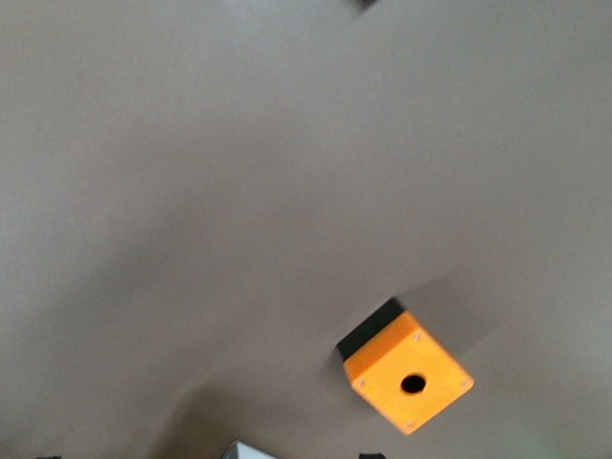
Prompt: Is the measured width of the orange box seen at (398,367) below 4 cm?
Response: no

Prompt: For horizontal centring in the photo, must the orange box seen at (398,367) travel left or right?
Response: left

